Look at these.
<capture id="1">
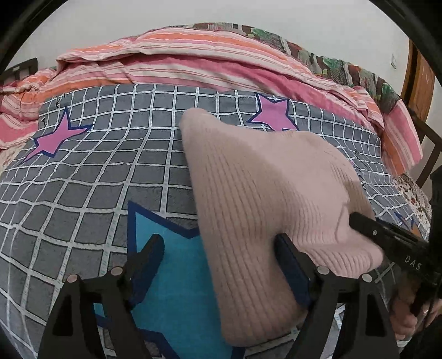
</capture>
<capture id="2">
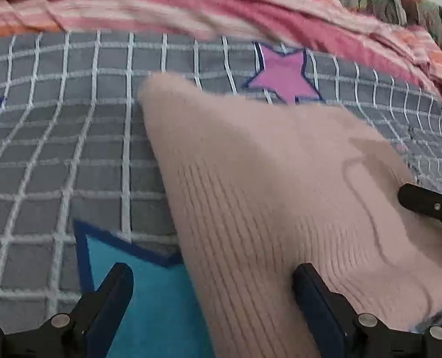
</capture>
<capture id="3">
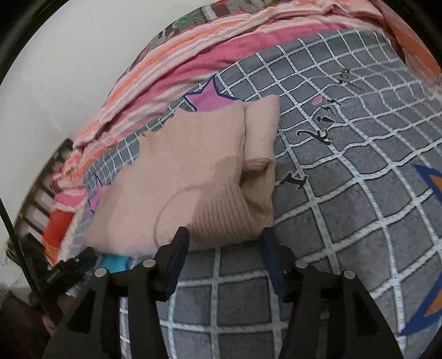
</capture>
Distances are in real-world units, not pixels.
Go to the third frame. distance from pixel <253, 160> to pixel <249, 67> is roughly 21cm
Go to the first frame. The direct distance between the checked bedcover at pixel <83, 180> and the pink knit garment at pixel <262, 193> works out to 19cm.
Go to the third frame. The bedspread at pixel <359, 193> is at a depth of 9cm.
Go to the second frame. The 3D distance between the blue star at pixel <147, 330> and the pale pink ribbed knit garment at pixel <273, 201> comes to 9cm.
